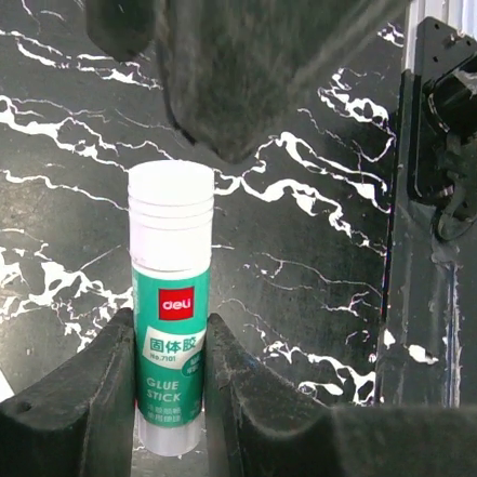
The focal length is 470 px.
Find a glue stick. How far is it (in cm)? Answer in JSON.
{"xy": [171, 184], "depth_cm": 10.2}
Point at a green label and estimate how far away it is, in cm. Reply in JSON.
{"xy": [171, 302], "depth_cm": 11.2}
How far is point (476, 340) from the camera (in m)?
0.384
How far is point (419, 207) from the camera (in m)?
0.401
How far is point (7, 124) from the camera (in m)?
0.302
